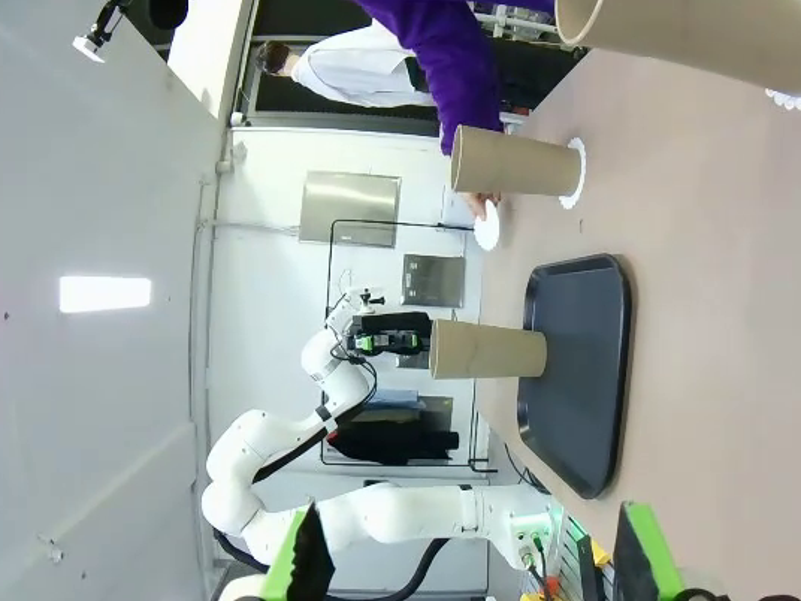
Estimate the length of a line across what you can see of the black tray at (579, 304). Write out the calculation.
True size ≈ 26.2 cm
Edge pixels: (565, 480), (582, 258)
Size in pixels = √((582 − 565)² + (480 − 258)²) = 223 px
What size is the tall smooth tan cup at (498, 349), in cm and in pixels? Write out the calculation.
True size ≈ 16.2 cm
Edge pixels: (431, 349), (546, 349)
Size in pixels = 546 − 431 = 115 px
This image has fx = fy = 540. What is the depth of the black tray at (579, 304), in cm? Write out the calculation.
Distance = focal length × true size / size in pixels = 540 × 26.2 / 223 = 63.4 cm
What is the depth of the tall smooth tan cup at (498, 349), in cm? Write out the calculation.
Distance = focal length × true size / size in pixels = 540 × 16.2 / 115 = 76.1 cm
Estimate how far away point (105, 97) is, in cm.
216.1
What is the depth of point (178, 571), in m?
3.468
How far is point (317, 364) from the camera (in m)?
1.155
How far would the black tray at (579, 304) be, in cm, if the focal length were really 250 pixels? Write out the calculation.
Distance = focal length × true size / size in pixels = 250 × 26.2 / 223 = 29.4 cm
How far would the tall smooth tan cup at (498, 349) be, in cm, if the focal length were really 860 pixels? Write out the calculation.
Distance = focal length × true size / size in pixels = 860 × 16.2 / 115 = 121.1 cm
